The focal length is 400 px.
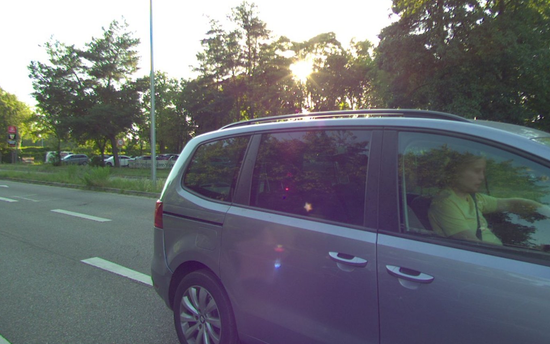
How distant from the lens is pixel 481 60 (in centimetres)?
1953

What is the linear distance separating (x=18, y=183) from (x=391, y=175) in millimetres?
24431

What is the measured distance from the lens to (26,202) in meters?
13.1

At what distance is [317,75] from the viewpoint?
161 ft

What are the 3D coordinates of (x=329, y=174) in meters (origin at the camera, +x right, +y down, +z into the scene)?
(0.30, 0.01, 2.19)

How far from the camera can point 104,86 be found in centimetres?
3982

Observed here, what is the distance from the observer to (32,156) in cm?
7131

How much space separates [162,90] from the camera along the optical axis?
65247mm

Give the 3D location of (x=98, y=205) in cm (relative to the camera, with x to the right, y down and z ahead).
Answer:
(-509, 93, 1189)

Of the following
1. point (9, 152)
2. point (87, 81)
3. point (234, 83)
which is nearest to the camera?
point (87, 81)

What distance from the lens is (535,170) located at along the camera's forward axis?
161 cm

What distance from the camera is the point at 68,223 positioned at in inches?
349

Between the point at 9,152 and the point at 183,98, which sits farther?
the point at 9,152

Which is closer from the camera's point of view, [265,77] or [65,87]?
[65,87]

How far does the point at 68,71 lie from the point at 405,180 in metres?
43.7

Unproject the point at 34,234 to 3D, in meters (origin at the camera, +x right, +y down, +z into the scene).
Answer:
(-4.57, 1.15, 7.89)

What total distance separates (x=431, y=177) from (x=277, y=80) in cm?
4534

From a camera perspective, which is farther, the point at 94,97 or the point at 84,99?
the point at 94,97

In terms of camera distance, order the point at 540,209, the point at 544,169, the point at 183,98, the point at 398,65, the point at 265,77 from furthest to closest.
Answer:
the point at 183,98 → the point at 265,77 → the point at 398,65 → the point at 540,209 → the point at 544,169

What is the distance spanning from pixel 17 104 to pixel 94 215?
79.7 m

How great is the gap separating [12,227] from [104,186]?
7.97m

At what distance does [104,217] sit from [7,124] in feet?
240

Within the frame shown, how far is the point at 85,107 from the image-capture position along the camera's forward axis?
138ft
